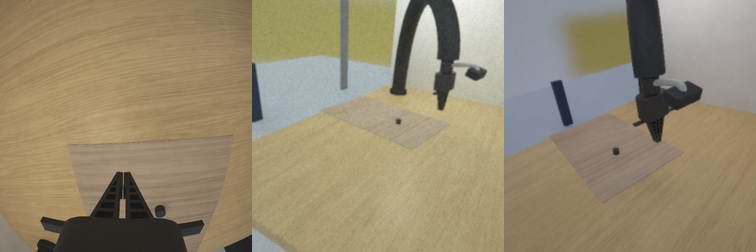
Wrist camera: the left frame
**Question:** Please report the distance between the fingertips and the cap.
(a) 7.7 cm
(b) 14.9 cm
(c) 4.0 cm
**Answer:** b

